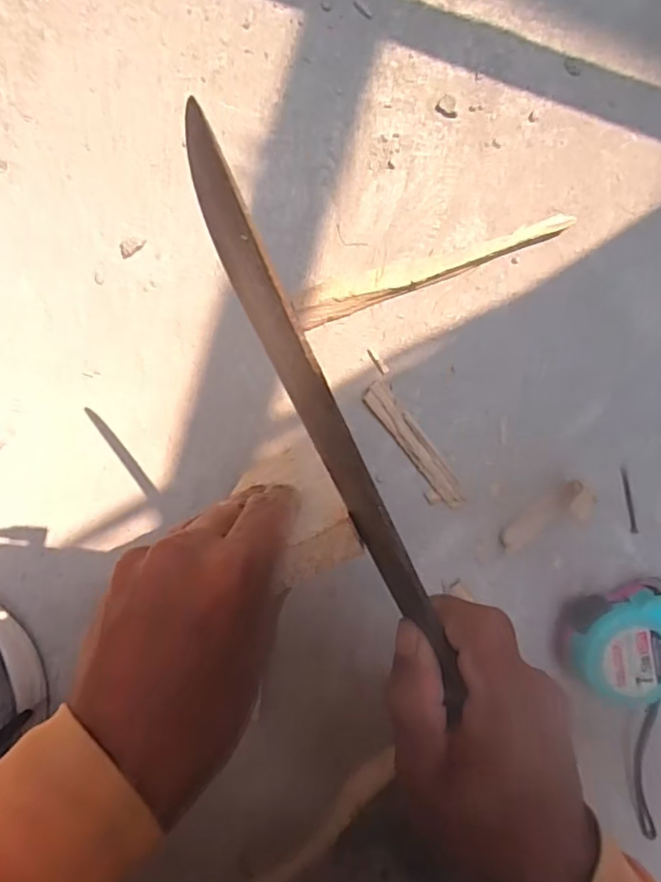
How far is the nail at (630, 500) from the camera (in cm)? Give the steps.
Opposite edges: (623, 466), (634, 534)
Real size ≈ 5.1 cm
Apparent size = √((634 - 623)² + (534 - 466)²) = 69 px
Focal length ≈ 590 px
Distance = focal length × real size / apparent size = 590 × 5.1 / 69 = 43.6 cm
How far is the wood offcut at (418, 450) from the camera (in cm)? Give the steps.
Opposite edges: (370, 386), (459, 504)
Real size ≈ 10.7 cm
Apparent size = √((459 - 370)² + (504 - 386)²) = 148 px
Distance = focal length × real size / apparent size = 590 × 10.7 / 148 = 42.7 cm
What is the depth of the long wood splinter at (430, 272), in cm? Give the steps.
Opposite edges: (295, 316), (567, 215)
Real size ≈ 20.3 cm
Apparent size = √((567 - 295)² + (316 - 215)²) = 290 px
Distance = focal length × real size / apparent size = 590 × 20.3 / 290 = 41.3 cm
